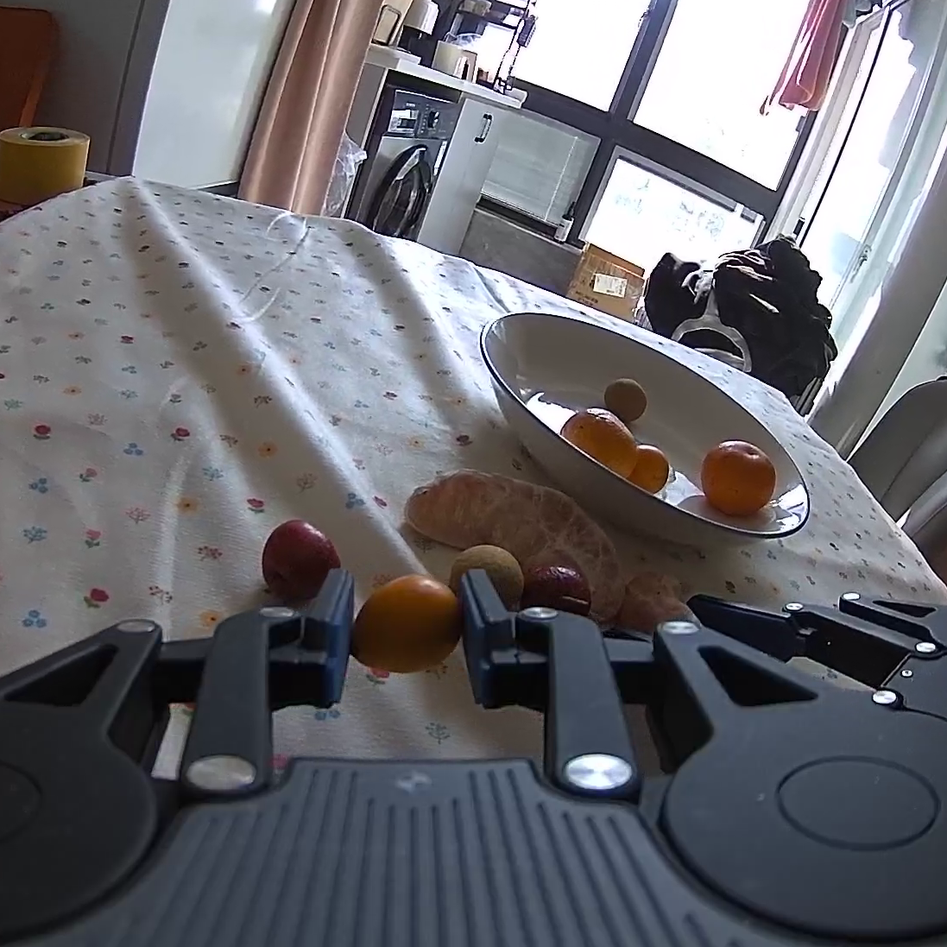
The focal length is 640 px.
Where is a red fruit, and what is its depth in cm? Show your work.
Pixel: (299, 556)
Endpoints: (270, 590), (321, 531)
Size in the image = sqrt((321 - 270)^2 + (590 - 531)^2) = 78 px
True size ≈ 2.5 cm
Depth = focal length * true size / size in the image = 640 * 2.5 / 78 = 20.5 cm
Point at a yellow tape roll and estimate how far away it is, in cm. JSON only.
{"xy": [40, 162], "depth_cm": 40.3}
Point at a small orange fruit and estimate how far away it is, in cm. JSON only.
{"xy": [735, 474], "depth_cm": 31.4}
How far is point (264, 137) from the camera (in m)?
1.150
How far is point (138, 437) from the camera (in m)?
0.237
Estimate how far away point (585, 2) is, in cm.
236.1
